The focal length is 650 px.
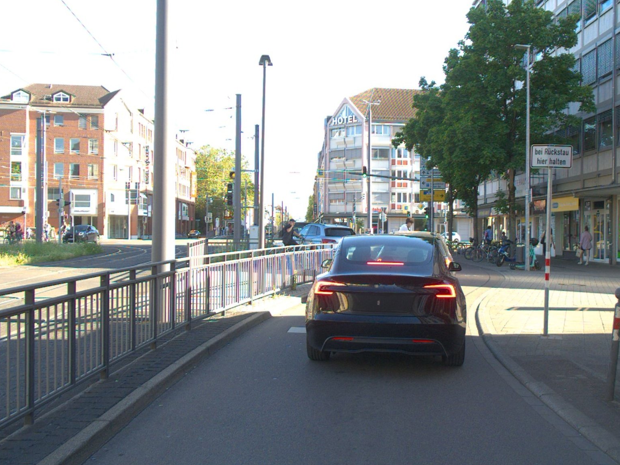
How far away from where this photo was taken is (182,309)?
8508 millimetres

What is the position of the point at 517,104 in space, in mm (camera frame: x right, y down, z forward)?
(8750, -5156, 27023)

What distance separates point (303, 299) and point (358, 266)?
6.35 m

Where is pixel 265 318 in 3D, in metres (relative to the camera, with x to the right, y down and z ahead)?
(-0.73, 1.34, 10.67)

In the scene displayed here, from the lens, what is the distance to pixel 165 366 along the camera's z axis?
262 inches

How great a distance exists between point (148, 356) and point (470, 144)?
72.8 ft

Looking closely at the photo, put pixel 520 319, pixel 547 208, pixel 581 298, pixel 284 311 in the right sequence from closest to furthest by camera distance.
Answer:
pixel 520 319 → pixel 284 311 → pixel 581 298 → pixel 547 208

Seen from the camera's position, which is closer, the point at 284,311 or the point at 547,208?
the point at 284,311

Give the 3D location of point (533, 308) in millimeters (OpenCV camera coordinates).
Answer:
(4336, 1414, 12452)

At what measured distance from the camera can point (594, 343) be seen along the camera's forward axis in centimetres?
865

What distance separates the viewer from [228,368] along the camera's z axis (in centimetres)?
725

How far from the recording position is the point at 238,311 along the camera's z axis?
10.9 m

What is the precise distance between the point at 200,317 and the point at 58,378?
4089 mm

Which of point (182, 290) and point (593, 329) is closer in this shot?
point (182, 290)

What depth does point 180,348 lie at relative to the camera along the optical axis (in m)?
7.62

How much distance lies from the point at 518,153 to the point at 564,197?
5.14 metres

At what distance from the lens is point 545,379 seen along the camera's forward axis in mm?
6578

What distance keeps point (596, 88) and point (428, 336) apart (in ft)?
92.8

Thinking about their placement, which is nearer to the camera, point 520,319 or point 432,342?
point 432,342

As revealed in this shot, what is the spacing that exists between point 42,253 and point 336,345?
24.1 meters

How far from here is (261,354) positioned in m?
7.88

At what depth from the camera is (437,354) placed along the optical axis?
6893 mm

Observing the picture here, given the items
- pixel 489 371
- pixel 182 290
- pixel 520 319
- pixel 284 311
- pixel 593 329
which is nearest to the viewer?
pixel 489 371
